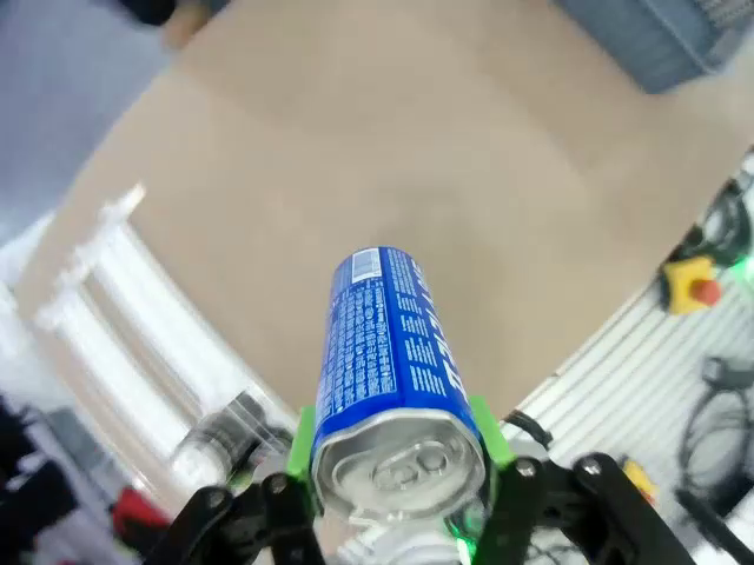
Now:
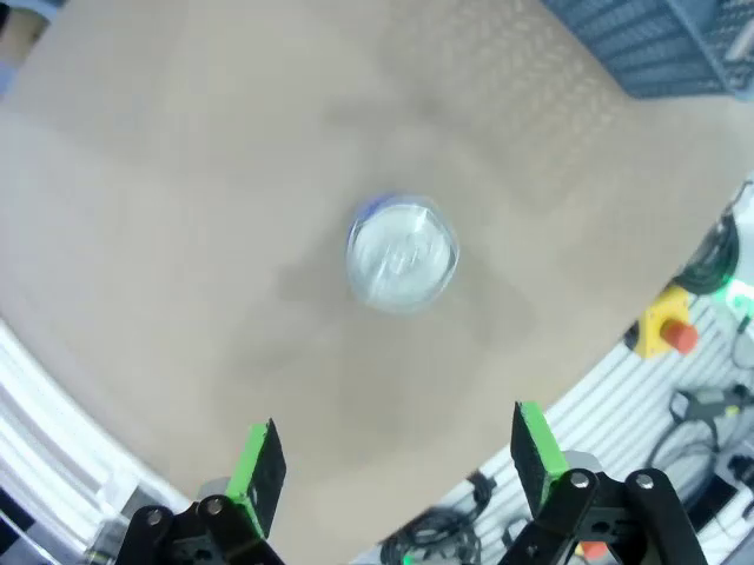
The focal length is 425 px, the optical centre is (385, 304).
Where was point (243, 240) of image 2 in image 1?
[373, 177]
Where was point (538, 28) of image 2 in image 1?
[579, 44]
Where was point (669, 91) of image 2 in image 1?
[670, 82]
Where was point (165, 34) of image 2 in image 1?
[318, 30]
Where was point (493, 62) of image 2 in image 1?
[549, 66]
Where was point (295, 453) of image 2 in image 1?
hidden
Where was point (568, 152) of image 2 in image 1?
[603, 129]
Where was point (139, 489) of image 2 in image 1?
[244, 392]
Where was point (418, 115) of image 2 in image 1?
[500, 99]
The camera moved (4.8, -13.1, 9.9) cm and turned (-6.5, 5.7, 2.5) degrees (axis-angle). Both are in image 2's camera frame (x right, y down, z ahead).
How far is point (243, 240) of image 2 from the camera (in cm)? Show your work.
Match in image 1: (373, 177)
Lens distortion: small
Without the rotation = (373, 177) rotated by (6.5, -5.7, -2.5) degrees = (322, 123)
Shift in y = 123 - 240 = -117 px
Pixels from centre = 123 - 304 = -181 px
Depth = (focal length * move down - pixels from centre * move ahead) / shift = (425 * (-13.1) - (-181) * 9.9) / (-117) = (-5567.5 - (-1791.9)) / (-117) = -3775.6 / (-117) = 32.3 cm
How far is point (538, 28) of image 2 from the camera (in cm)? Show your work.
Match in image 1: (579, 44)
Lens distortion: too large to triangulate
Depth ~ 27.7 cm
